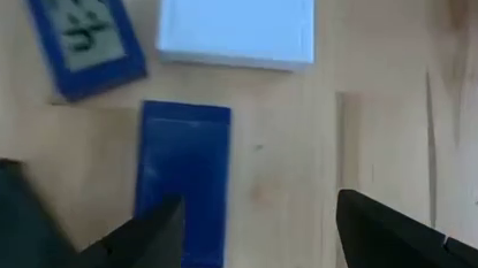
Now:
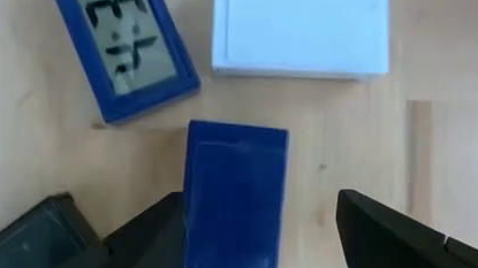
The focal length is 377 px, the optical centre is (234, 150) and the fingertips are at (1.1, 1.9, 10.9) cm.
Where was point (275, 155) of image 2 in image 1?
[221, 131]
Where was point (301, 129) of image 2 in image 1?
[240, 112]
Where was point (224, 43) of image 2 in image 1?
[169, 29]
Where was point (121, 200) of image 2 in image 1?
[73, 169]
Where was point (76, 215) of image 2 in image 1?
[29, 180]
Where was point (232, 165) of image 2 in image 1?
[181, 139]
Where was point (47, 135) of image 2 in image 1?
[5, 109]
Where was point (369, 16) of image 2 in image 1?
[297, 13]
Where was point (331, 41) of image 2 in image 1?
[263, 32]
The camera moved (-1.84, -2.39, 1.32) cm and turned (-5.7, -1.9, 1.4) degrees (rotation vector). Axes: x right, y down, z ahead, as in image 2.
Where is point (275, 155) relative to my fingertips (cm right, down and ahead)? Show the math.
Match in image 1: (221, 131)
Lens distortion: small
Without the rotation = (221, 131) rotated by (5.7, 1.9, -1.4) degrees = (233, 93)
Disparity in y = 93 - 155 = -62 px
Pixels from centre = 93 - 150 = -57 px
Depth = (focal length * move down - pixels from centre * move ahead) / disparity = (377 * (-2.39) - (-57) * 1.32) / (-62) = (-901.03 - (-75.24)) / (-62) = -825.79 / (-62) = 13.3 cm
Right of the camera = (x - centre x) * depth / focal length = (275 - 234) * 13.3 / 377 = 1.4 cm
Down from the camera = (y - centre y) * depth / focal length = (155 - 150) * 13.3 / 377 = 0.2 cm
From the fingertips = (right, down, depth) - fingertips = (1.4, 0.2, 13.3) - (1.1, 1.9, 10.9) = (0.3, -1.7, 2.4) cm
Would closing now pinch that exact spot? no
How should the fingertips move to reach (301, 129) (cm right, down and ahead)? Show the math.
Match in image 1: (240, 112)
Lens distortion: small
Without the rotation = (240, 112) rotated by (5.7, 1.9, -1.4) degrees = (251, 73)
Disparity in y = 73 - 129 = -56 px
Pixels from centre = 73 - 150 = -77 px
Depth = (focal length * move down - pixels from centre * move ahead) / disparity = (377 * (-2.39) - (-77) * 1.32) / (-56) = (-901.03 - (-101.64)) / (-56) = -799.39 / (-56) = 14.3 cm
Right of the camera = (x - centre x) * depth / focal length = (301 - 234) * 14.3 / 377 = 2.5 cm
Down from the camera = (y - centre y) * depth / focal length = (129 - 150) * 14.3 / 377 = -0.8 cm
From the fingertips = (right, down, depth) - fingertips = (2.5, -0.8, 14.3) - (1.1, 1.9, 10.9) = (1.4, -2.7, 3.4) cm
Would closing now pinch that exact spot? no
